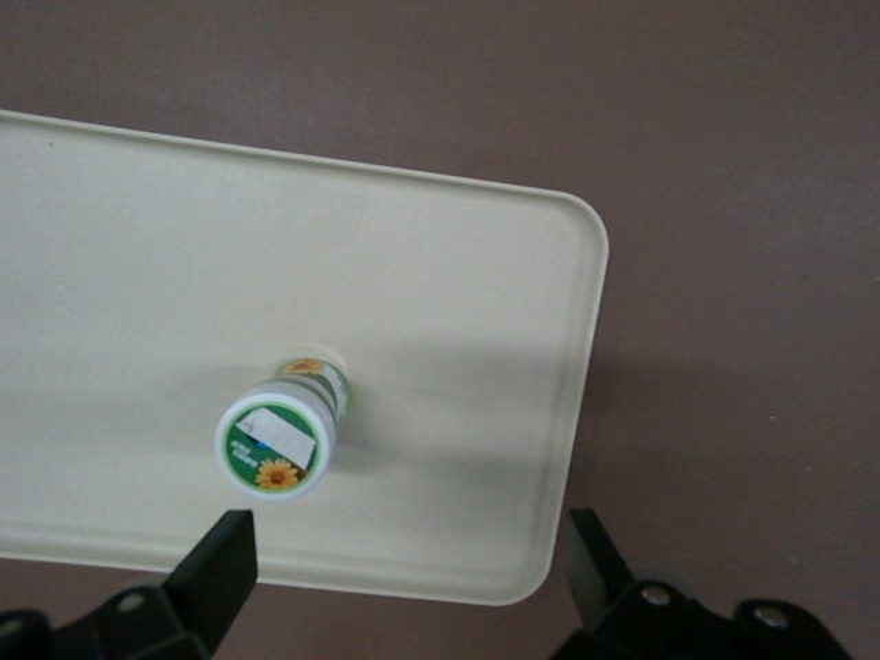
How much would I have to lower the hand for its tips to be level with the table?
18.2cm
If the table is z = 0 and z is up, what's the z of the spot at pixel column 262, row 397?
8.4cm
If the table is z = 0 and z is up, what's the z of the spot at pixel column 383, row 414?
0.0cm
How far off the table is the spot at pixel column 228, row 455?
8.5cm
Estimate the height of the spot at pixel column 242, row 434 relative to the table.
8.5cm
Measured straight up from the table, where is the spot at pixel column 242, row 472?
8.4cm
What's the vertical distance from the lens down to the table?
32.7cm
